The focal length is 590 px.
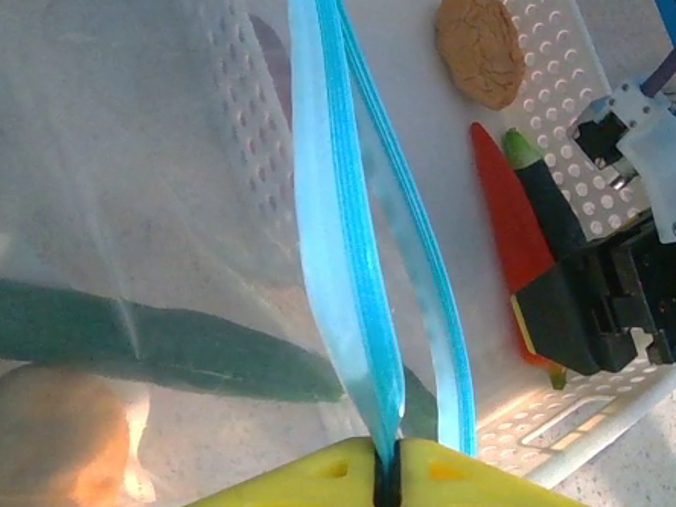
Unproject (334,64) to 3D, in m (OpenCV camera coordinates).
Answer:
(-0.001, -0.032, 0.100)

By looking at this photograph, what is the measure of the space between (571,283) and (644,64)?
40.9 centimetres

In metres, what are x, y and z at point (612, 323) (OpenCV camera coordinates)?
(0.131, 0.034, 0.274)

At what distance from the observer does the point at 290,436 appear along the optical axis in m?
0.312

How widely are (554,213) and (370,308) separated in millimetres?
358

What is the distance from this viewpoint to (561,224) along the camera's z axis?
41.0 centimetres

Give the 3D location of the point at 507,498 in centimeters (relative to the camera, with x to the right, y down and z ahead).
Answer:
(2.0, 2.9, 6.9)

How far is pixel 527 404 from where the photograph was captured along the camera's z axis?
14.94 inches

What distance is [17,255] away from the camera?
0.899ft

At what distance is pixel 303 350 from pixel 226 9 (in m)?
0.176

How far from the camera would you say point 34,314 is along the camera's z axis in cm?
27.0

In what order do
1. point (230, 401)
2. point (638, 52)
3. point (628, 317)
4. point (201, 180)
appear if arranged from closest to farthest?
point (628, 317) → point (230, 401) → point (201, 180) → point (638, 52)

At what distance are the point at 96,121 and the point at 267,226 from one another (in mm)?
101

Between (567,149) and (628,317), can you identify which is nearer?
(628,317)

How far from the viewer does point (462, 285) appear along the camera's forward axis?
38.8cm

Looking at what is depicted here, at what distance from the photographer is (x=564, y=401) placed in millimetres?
361

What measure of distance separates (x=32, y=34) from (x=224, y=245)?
0.456 ft

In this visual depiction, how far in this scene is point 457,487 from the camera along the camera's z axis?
7.2cm

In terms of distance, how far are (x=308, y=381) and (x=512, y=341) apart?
6.08 inches

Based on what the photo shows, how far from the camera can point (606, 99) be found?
10.55 inches

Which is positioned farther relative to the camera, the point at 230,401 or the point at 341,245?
the point at 230,401

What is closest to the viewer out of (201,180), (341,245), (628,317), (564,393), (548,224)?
(341,245)

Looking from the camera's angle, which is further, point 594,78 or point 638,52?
point 638,52
